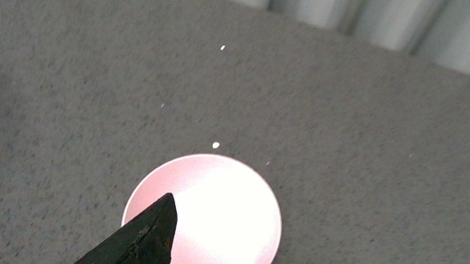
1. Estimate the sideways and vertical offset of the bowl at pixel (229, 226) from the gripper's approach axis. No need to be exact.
Move the gripper 0.06 metres to the left and 0.18 metres down.
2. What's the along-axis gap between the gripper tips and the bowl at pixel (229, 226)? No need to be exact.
About 0.17 metres, forward only.
